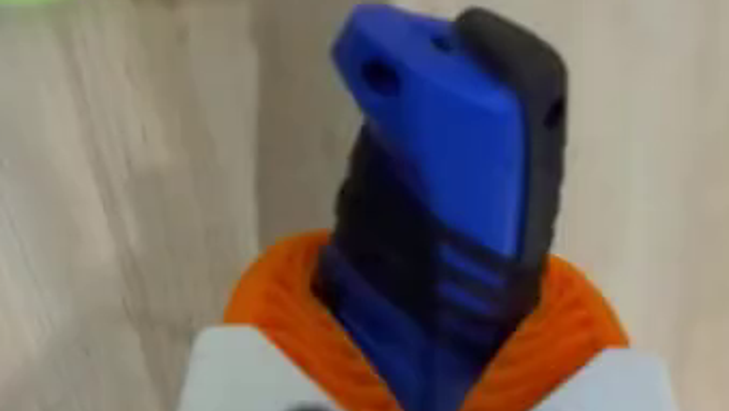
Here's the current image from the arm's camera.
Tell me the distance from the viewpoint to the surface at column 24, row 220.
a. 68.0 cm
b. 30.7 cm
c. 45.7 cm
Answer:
b
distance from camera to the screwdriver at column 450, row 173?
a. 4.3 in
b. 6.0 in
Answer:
b
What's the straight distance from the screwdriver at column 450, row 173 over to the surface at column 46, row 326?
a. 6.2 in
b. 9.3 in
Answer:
b
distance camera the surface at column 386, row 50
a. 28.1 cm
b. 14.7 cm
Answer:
b
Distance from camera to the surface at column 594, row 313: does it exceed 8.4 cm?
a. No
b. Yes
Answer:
b
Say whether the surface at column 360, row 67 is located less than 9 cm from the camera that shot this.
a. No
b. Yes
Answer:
a
